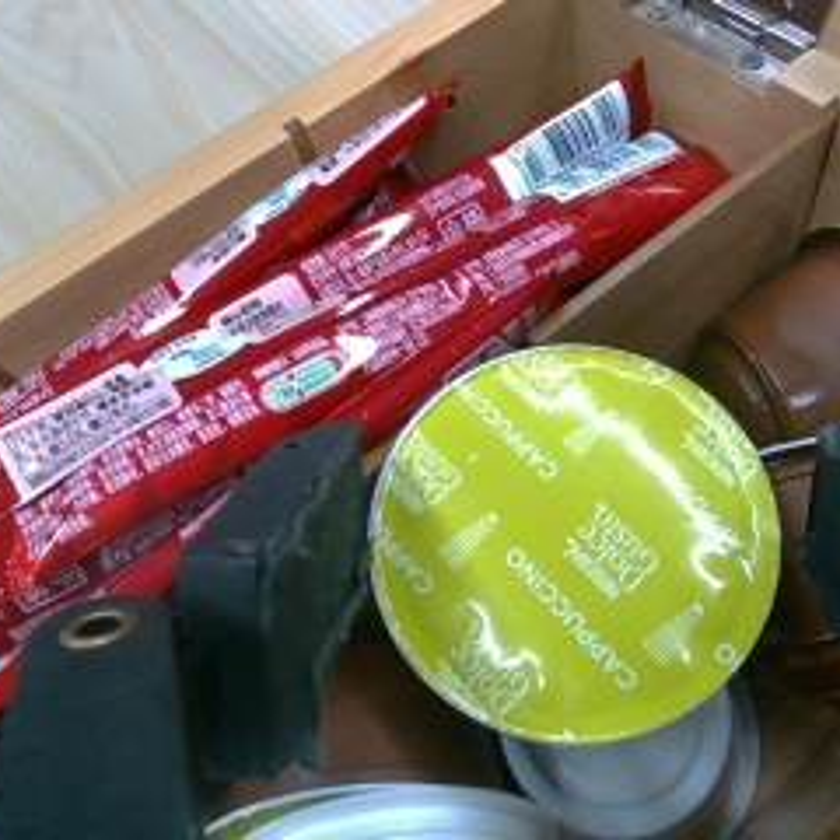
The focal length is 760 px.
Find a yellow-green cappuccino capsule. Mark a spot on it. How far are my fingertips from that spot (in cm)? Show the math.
Where the fingertips would meet: pixel (580, 463), depth ≈ 11.2 cm
Yellow-green cappuccino capsule: pixel (579, 533), depth ≈ 8.3 cm
Ahead = object depth - fingertip depth = 8.3 - 11.2 = -2.9 cm
Right of the fingertips ≈ -0.2 cm
Down from the fingertips ≈ 0.6 cm
Straight-line distance = sqrt(ahead^2 + right^2 + down^2) = sqrt((-2.9)^2 + (-0.2)^2 + 0.6^2) = 3.0 cm
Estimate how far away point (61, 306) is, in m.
0.134
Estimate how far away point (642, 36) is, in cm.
15.2
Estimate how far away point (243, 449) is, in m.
0.110
